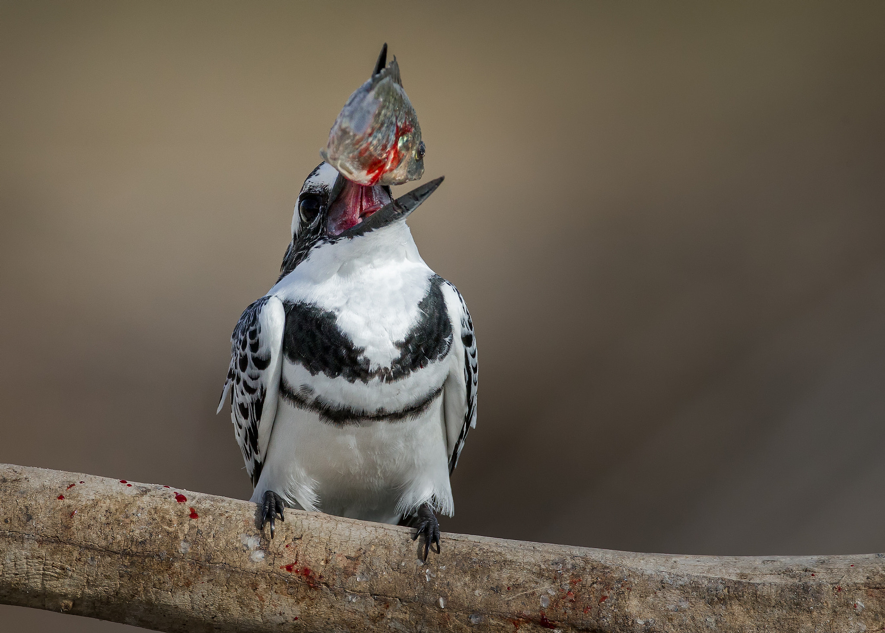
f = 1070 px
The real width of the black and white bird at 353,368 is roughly 4.0 inches.
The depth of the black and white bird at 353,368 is 16.8 inches.
